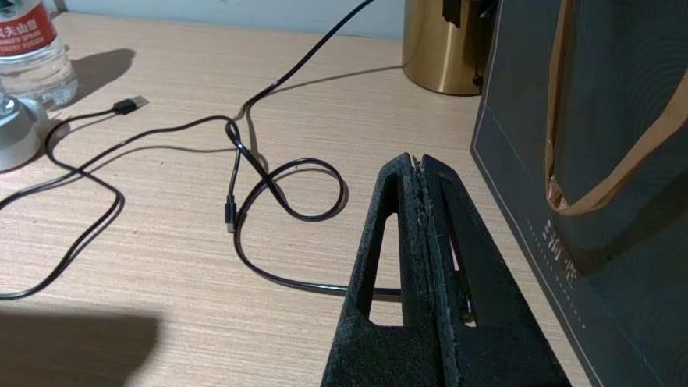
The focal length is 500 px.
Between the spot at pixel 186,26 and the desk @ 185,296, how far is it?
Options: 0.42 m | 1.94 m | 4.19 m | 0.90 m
0.42 m
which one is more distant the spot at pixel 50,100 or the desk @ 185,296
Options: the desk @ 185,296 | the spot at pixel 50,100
the spot at pixel 50,100
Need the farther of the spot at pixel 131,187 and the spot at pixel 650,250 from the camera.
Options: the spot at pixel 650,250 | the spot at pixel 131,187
the spot at pixel 131,187
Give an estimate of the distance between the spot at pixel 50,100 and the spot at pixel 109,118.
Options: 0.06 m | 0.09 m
0.06 m
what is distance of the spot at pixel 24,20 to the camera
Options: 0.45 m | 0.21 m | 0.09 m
0.45 m
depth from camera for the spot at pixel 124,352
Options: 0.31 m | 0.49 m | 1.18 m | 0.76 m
0.31 m
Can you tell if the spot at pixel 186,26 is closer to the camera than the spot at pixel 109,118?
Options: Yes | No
No
